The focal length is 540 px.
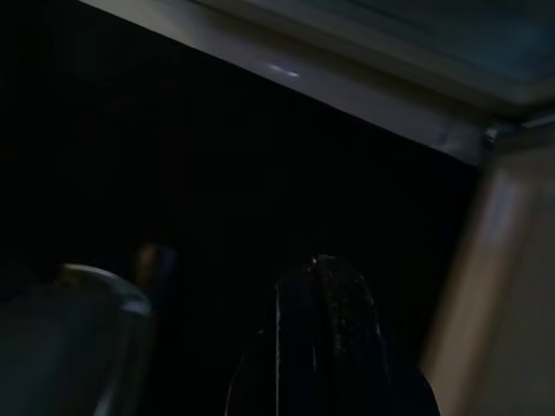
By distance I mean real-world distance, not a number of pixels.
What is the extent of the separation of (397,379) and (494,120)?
1.884ft

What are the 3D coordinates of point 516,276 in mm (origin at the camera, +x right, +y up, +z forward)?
(198, -57, 445)

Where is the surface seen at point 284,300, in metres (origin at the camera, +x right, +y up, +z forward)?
(0.001, -0.015, 0.087)

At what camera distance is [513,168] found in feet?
1.70

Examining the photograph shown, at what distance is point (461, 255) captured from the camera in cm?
54.6

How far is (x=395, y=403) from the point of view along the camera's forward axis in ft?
0.23

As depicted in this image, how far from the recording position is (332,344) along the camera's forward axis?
2.95 inches

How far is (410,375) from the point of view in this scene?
7.7 cm

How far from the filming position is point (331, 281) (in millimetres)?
88

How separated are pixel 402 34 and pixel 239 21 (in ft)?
0.58

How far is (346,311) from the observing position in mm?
81

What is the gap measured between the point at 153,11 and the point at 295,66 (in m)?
0.17

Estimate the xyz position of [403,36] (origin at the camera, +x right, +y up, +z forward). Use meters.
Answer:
(0.133, 0.182, 0.554)

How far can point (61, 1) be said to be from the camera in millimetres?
562

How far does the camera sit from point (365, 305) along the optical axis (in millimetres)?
84
